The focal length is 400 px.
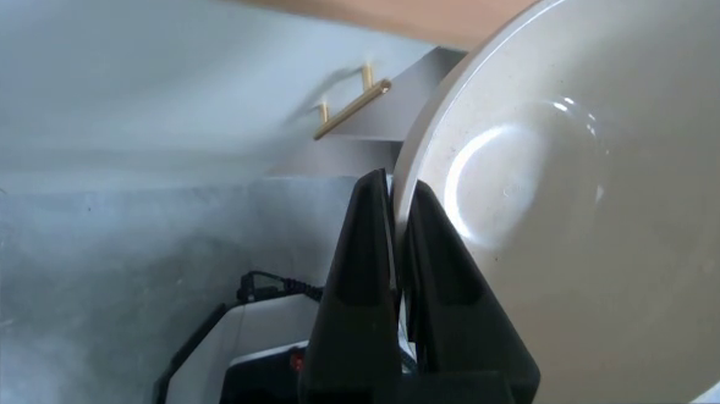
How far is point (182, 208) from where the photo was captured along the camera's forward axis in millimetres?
863

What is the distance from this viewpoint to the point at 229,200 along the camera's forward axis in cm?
91.2

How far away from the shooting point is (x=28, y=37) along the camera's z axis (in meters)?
0.189

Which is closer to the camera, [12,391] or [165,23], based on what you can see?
[165,23]

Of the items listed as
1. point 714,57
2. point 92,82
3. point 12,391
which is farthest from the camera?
point 12,391

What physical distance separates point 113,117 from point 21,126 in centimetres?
6.6

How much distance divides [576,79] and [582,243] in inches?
2.58

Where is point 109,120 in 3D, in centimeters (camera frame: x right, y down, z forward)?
(-20.2, -6.6, 31.9)

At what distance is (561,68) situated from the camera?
0.457 feet

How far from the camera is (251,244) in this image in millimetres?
929

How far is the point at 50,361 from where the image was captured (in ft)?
2.420

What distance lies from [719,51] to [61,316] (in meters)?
0.961

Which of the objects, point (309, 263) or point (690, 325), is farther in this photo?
point (309, 263)

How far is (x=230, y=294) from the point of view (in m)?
0.898

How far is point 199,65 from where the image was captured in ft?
0.823

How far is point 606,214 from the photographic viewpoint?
0.160m

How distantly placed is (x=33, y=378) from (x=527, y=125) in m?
0.947

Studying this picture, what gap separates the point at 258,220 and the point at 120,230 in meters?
0.282

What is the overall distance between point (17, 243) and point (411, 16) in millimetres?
838

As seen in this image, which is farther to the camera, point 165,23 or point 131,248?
point 131,248

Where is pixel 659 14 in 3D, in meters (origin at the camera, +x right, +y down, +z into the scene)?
(0.094, -0.059, 0.122)

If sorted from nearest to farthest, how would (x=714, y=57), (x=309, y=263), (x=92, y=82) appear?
1. (x=714, y=57)
2. (x=92, y=82)
3. (x=309, y=263)

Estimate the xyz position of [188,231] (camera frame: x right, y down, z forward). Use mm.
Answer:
(-374, 64, 866)
